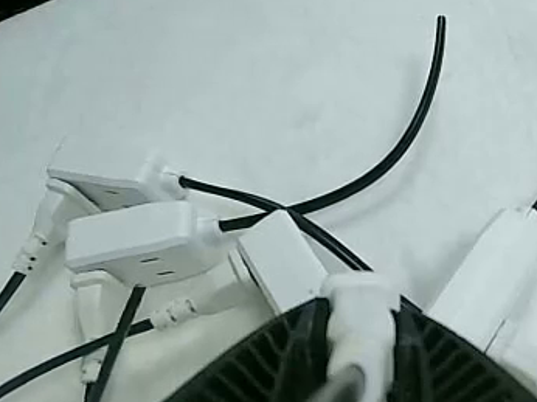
how wide is the white outlet block, more than 49 mm?
no
How much length does the white outlet block have?
53 mm
Can you tell me which is farther away, the white outlet block or the long white plug?
the white outlet block
If you measured straight from the white outlet block seen at (145,242) to the long white plug seen at (497,277) with a ruler, what would you get?
120 mm
